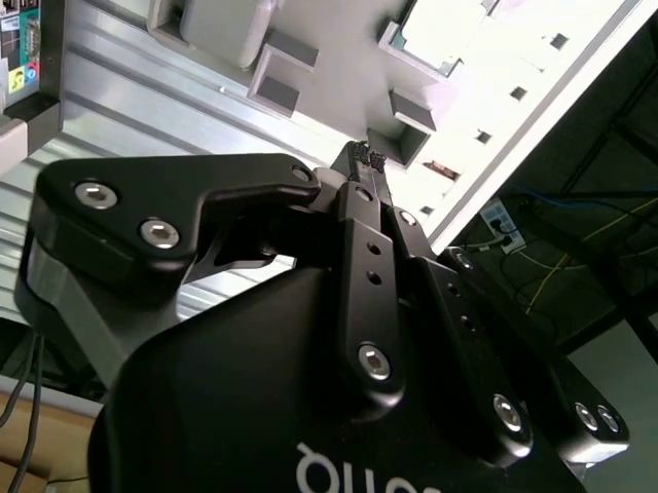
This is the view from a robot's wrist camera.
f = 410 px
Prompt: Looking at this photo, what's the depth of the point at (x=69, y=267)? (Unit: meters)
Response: I'd estimate 0.074 meters.

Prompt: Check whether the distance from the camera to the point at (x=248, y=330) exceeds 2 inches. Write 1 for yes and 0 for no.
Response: 1

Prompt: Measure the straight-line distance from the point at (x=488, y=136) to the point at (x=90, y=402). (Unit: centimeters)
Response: Roughly 105.3 centimeters.

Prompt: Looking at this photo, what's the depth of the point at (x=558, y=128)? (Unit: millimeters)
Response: Maybe 1144 millimeters.

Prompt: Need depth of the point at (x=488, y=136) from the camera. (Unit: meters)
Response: The depth is 0.324 meters.

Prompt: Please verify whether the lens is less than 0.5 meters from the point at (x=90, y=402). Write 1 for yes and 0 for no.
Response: 0

